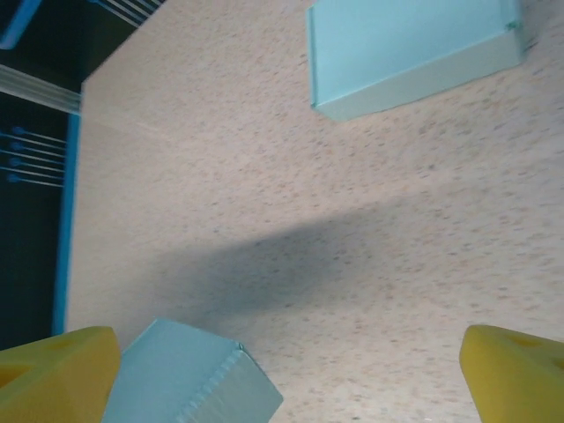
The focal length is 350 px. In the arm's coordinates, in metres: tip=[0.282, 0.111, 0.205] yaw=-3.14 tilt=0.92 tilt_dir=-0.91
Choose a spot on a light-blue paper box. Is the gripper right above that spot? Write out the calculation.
Light-blue paper box: pixel (382, 55)
Spot straight below the gripper: (462, 309)
Gap right in the image ≈ -0.024 m
Gap up in the image ≈ 0.188 m
Image right, in the arm's axes = (cos(yaw), sin(yaw)) = (cos(-3.14), sin(-3.14)) = (-1.000, -0.002)
Image up, in the arm's axes = (-sin(yaw), cos(yaw)) = (0.002, -1.000)
Move = gap right × image right + gap up × image up = -0.024 × (-1.000, -0.002) + 0.188 × (0.002, -1.000) = (0.024, -0.188) m
Goal = tip + move = (0.282, 0.111) + (0.024, -0.188) = (0.306, -0.077) m
Distance to move = √(0.024² + (-0.188)²) = 0.190 m
Lined up (within 0.02 m)? 0.190 ≥ 0.02, so no
